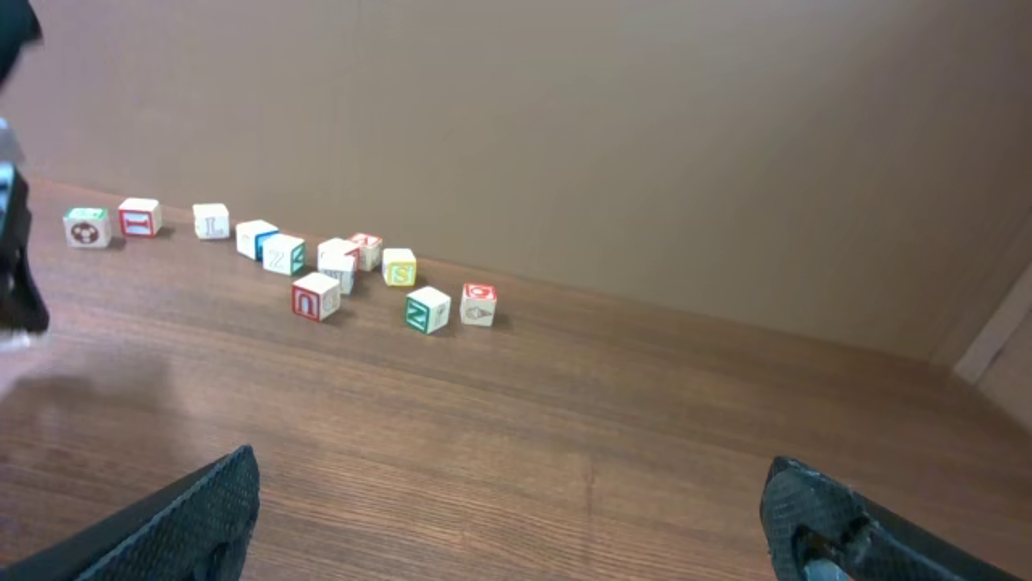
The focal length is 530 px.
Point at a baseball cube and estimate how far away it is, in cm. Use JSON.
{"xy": [428, 304], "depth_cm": 46.6}
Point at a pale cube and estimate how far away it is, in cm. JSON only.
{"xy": [87, 220], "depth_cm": 49.1}
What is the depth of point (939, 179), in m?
0.549
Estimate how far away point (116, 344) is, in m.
0.382
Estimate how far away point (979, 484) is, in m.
0.428
